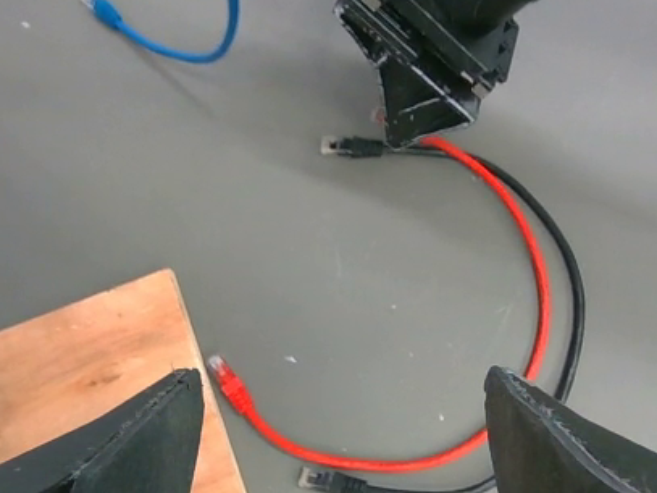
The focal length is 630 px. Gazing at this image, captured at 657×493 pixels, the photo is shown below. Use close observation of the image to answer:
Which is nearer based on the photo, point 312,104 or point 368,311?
point 368,311

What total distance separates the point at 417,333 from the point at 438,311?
0.02 metres

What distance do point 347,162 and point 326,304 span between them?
0.11 meters

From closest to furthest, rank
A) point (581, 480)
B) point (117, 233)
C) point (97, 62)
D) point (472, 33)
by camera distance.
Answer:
point (581, 480), point (472, 33), point (117, 233), point (97, 62)

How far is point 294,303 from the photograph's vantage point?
43.2 centimetres

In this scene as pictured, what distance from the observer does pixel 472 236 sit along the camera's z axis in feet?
1.44

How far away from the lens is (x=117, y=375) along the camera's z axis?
0.41 metres

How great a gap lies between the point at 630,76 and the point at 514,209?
14.1 cm

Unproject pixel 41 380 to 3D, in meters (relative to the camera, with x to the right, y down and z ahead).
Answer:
(-0.192, 0.090, 0.416)

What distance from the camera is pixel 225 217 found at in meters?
0.46

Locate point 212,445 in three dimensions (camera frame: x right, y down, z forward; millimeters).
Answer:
(-75, 128, 396)

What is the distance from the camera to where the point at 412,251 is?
438mm

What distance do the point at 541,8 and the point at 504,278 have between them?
0.710 ft

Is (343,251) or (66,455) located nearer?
(66,455)

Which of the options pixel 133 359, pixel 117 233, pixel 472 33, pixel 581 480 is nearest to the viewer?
pixel 581 480

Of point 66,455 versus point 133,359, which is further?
point 133,359

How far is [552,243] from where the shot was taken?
1.422ft

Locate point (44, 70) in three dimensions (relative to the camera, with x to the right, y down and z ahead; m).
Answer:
(-0.221, -0.136, 0.504)

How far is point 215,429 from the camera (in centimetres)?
39.9

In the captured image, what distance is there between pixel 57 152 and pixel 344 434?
29.7 centimetres

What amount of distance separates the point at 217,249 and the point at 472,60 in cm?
21.3

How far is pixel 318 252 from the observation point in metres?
0.44

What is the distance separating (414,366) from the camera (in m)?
0.41
